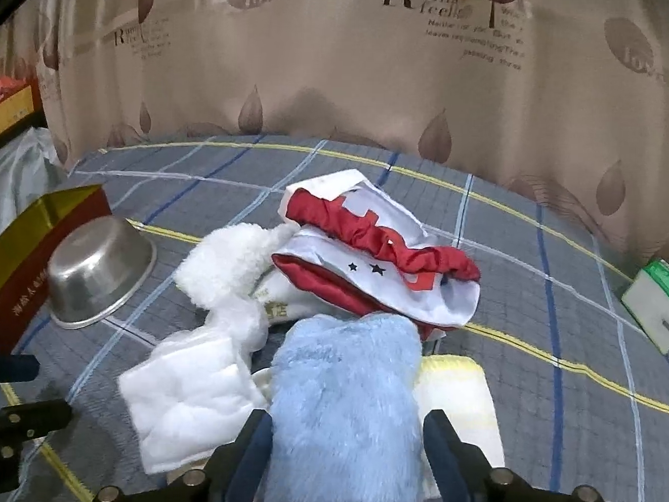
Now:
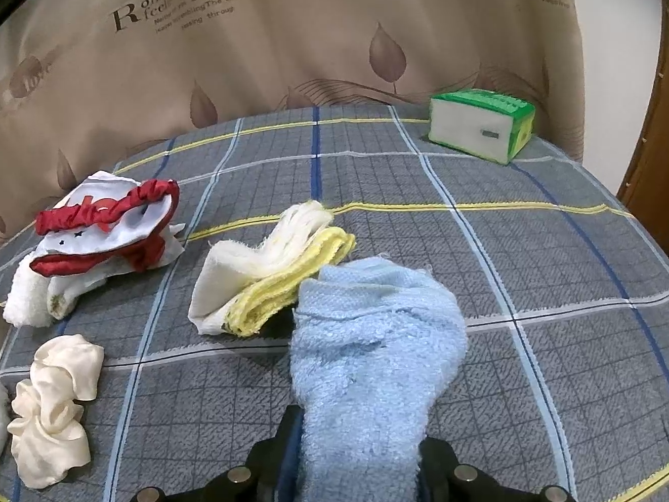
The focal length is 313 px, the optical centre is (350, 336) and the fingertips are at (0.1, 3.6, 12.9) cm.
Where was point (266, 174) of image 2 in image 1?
[510, 276]
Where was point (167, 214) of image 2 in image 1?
[476, 308]
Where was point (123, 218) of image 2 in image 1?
[434, 283]
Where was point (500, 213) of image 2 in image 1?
[654, 412]
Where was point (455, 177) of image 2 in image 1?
[636, 359]
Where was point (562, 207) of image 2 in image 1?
out of view
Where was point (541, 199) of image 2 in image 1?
out of view
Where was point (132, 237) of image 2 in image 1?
[449, 320]
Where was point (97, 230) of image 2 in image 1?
[400, 280]
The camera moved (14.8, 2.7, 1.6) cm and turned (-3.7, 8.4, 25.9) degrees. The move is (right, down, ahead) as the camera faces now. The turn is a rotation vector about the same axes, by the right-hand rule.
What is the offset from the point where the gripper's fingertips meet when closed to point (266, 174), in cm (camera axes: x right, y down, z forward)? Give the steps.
Same point in image 1: (510, 276)
Lens distortion: too large to triangulate
Estimated depth ≈ 26.0 cm
Right of the camera ≈ -7.9 cm
Down from the camera ≈ -15.4 cm
Offset = (right, down, depth) - fingertips = (-7.9, -15.4, 26.0) - (0.1, 3.6, 12.9) = (-8.0, -19.0, 13.1) cm
Would closing now pinch that exact spot? no
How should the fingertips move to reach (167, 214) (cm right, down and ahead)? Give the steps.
Same point in image 1: (476, 308)
Lens distortion: too large to triangulate
Estimated depth ≈ 16.3 cm
Right of the camera ≈ -11.6 cm
Down from the camera ≈ -7.7 cm
Offset = (right, down, depth) - fingertips = (-11.6, -7.7, 16.3) - (0.1, 3.6, 12.9) = (-11.7, -11.3, 3.4) cm
Would closing now pinch that exact spot? no
